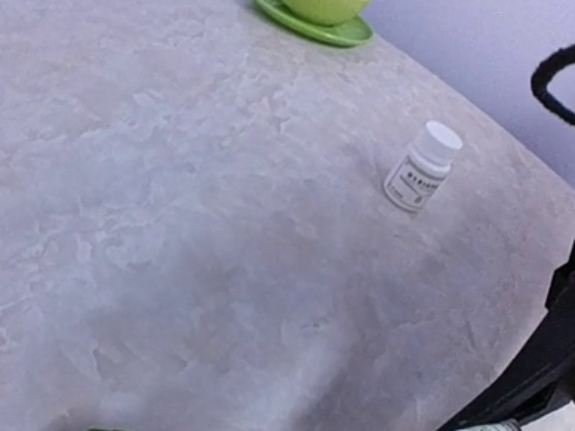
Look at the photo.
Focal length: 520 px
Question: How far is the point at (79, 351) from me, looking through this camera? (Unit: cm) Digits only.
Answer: 19.6

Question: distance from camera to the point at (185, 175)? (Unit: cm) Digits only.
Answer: 30.0

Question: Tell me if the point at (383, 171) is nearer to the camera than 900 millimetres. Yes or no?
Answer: Yes

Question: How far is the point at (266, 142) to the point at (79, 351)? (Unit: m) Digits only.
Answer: 0.203

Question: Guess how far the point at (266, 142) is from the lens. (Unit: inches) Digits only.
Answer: 14.0

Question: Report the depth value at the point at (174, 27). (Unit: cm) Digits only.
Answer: 43.7

